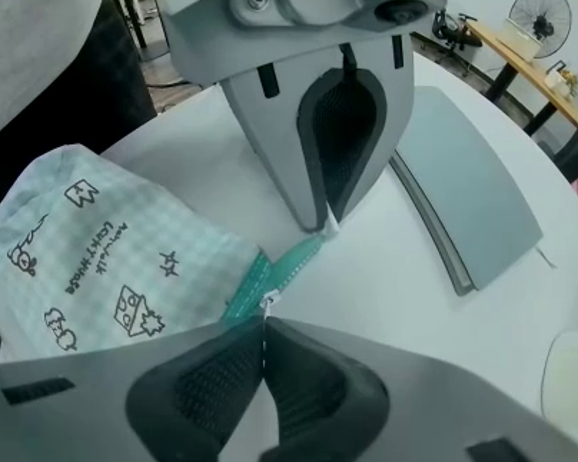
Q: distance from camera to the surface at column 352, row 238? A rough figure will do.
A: I'd estimate 15 centimeters.
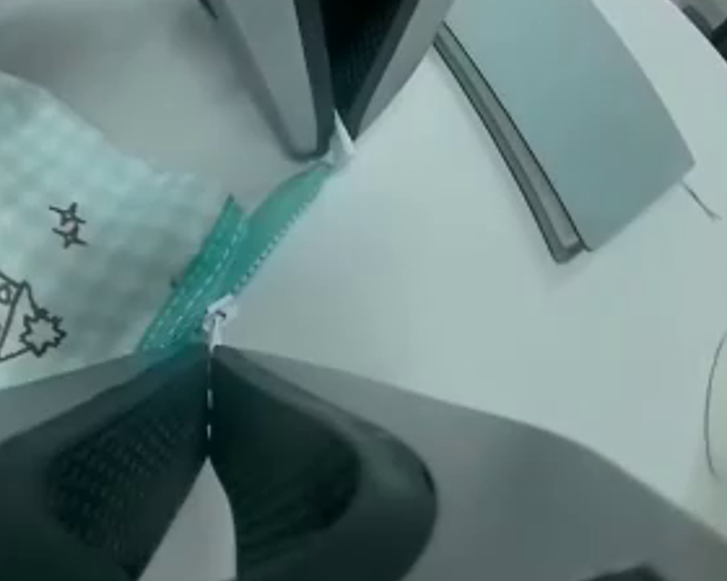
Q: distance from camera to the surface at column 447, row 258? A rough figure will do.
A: I'd estimate 17 centimeters.
